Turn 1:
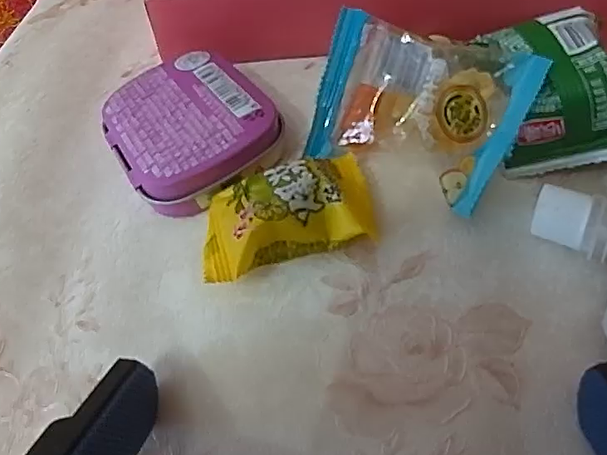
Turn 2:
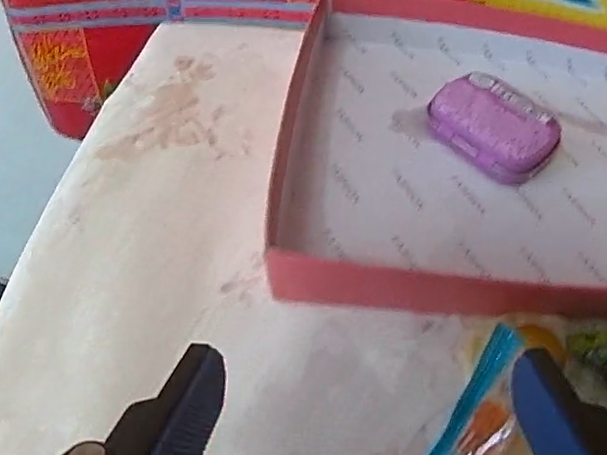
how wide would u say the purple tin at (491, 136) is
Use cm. 5.9
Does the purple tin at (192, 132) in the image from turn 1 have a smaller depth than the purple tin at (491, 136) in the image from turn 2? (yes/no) yes
